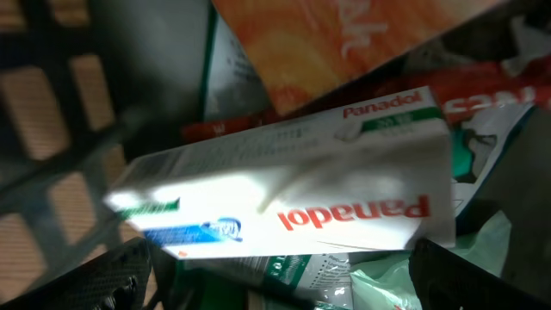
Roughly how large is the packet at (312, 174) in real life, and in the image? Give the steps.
True size ≈ 11.7 cm
Edge pixels: (113, 187), (449, 166)
Apparent size = √((449 - 113)² + (187 - 166)²) = 337 px
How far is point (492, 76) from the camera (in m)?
0.094
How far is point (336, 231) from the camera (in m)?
0.093
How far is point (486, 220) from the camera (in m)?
0.139
